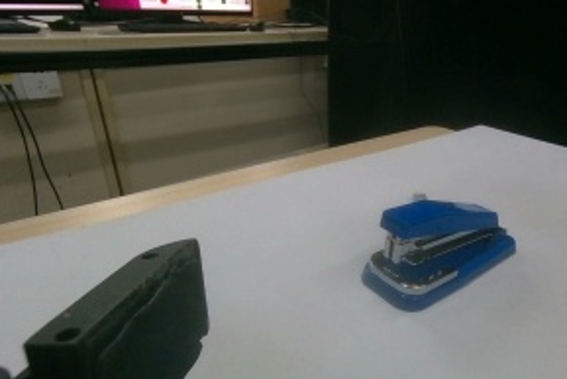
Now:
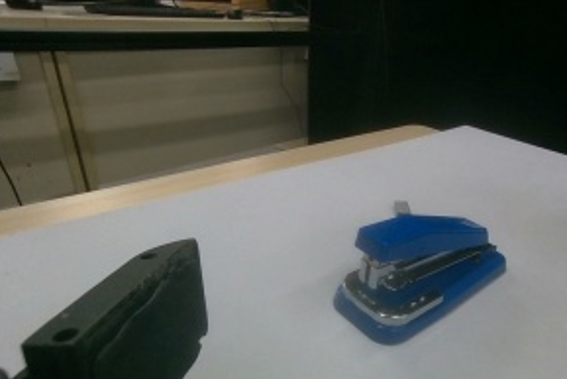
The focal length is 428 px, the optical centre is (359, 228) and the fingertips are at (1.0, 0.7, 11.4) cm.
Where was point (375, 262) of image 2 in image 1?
[398, 239]
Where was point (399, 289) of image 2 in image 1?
[418, 264]
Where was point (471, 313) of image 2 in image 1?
[484, 286]
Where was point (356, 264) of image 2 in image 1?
[380, 245]
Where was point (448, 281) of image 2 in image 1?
[462, 259]
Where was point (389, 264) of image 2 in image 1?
[410, 241]
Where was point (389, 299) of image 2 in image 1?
[410, 272]
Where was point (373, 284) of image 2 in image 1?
[396, 259]
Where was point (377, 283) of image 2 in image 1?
[400, 259]
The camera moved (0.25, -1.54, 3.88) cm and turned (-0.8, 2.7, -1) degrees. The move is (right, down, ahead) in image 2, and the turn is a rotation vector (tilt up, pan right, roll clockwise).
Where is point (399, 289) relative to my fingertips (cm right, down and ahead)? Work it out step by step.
Same point in image 1: (418, 264)
Lens distortion: small
Corrected for the turn = (418, 264) rotated by (0.8, -2.7, 1) degrees = (397, 259)
Parallax in y = 259 - 289 = -30 px
Pixels from centre = 259 - 228 = 31 px
Depth = (focal length × move down - pixels from centre × move ahead) / parallax = (428 × (-1.54) - 31 × 3.88) / (-30) = (-659.12 - 120.28) / (-30) = -779.4 / (-30) = 26.0 cm
Right of the camera = (x - centre x) × depth / focal length = (399 - 359) × 26.0 / 428 = 2.4 cm
Down from the camera = (y - centre y) × depth / focal length = (289 - 228) × 26.0 / 428 = 3.7 cm
Offset = (right, down, depth) - fingertips = (2.4, 3.7, 26.0) - (1.0, 0.7, 11.4) = (1.4, 3.0, 14.6) cm
Between the fingers? no
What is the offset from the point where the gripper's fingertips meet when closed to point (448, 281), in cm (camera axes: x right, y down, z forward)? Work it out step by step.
Same point in image 1: (462, 259)
Lens distortion: small
Corrected for the turn = (462, 259) rotated by (0.8, -2.7, 1) degrees = (440, 254)
Parallax in y = 254 - 281 = -27 px
Pixels from centre = 254 - 228 = 26 px
Depth = (focal length × move down - pixels from centre × move ahead) / parallax = (428 × (-1.54) - 26 × 3.88) / (-27) = (-659.12 - 100.88) / (-27) = -760 / (-27) = 28.1 cm
Right of the camera = (x - centre x) × depth / focal length = (448 - 359) × 28.1 / 428 = 5.8 cm
Down from the camera = (y - centre y) × depth / focal length = (281 - 228) × 28.1 / 428 = 3.5 cm
Offset = (right, down, depth) - fingertips = (5.8, 3.5, 28.1) - (1.0, 0.7, 11.4) = (4.8, 2.8, 16.7) cm
Between the fingers? no
